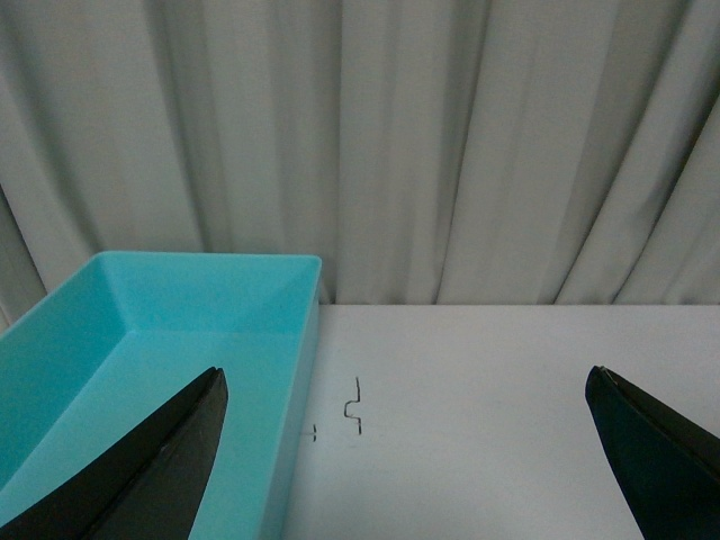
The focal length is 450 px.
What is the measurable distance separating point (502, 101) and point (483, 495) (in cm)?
34.5

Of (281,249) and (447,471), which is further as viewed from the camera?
(281,249)

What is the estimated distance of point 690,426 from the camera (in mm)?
79

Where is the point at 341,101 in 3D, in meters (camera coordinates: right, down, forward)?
(-0.017, -0.164, 0.420)

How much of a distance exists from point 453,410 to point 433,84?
1.008ft

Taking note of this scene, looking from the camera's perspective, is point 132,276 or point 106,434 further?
point 132,276

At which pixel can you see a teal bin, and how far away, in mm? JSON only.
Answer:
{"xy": [136, 372], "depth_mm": 462}

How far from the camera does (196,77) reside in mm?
424

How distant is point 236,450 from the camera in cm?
38.4

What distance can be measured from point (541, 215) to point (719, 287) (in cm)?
28.2

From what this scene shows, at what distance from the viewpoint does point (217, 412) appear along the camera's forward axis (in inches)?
3.75

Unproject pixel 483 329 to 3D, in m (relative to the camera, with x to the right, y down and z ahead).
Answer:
(0.146, 0.062, 0.529)

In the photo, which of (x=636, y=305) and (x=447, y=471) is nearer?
(x=447, y=471)

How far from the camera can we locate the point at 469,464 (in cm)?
38.0

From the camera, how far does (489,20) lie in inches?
15.04

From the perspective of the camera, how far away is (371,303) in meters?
0.571

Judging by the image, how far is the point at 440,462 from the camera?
0.380 metres

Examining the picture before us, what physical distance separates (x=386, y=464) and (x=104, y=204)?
1.317 ft
